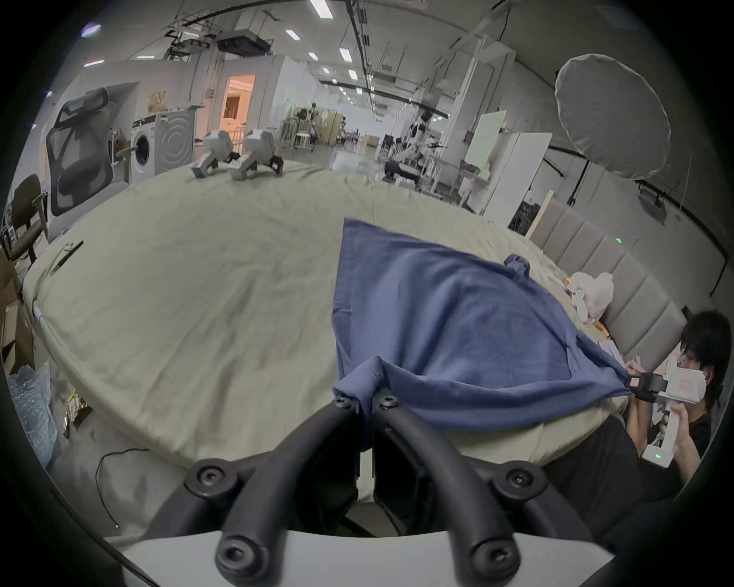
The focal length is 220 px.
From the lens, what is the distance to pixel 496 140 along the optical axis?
2.726 meters

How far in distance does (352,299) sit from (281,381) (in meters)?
0.138

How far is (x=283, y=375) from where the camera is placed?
0.597 ft

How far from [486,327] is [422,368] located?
0.155 meters

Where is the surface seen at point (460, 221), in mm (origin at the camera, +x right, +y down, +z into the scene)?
(377, -295, 804)

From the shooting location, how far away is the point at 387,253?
15.26 inches

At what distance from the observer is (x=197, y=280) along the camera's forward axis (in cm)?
22.9

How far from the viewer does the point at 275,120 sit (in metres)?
4.605

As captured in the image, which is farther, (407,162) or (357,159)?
(357,159)

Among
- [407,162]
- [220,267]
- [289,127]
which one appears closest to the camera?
[220,267]

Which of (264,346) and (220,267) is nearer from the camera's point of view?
(264,346)

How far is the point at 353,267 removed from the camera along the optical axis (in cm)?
33.3

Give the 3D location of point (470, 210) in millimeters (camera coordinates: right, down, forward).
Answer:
(1980, -1614, 3705)

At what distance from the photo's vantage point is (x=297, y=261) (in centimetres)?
31.1

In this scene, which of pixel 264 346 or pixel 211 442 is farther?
pixel 264 346

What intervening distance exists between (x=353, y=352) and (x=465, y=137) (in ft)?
20.507

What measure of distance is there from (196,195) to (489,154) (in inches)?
164.55

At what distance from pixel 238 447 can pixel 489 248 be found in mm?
804

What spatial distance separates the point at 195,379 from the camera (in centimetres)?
14.6

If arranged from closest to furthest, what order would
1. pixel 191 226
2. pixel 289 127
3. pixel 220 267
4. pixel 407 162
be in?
pixel 220 267 → pixel 191 226 → pixel 407 162 → pixel 289 127

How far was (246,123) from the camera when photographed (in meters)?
4.449

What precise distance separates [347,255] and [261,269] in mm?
142

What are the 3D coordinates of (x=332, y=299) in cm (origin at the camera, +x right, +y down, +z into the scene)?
(-4.5, 0.6, 27.2)
